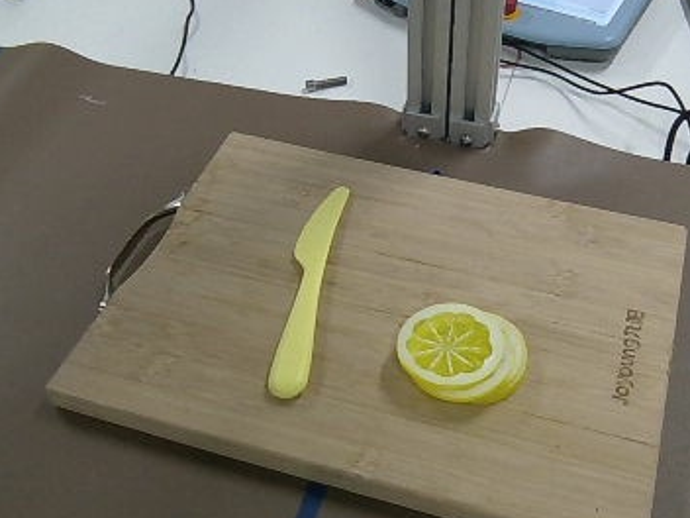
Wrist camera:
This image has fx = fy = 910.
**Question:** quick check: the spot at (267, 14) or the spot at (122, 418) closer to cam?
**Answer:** The spot at (122, 418).

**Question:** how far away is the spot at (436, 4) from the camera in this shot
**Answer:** Around 59cm.

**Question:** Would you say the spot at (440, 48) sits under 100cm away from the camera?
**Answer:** Yes.

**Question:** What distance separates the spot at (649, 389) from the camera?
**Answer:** Around 49cm.

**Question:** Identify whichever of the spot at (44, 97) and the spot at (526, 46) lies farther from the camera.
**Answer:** The spot at (526, 46).

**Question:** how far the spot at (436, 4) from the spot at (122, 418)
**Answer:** Around 32cm.

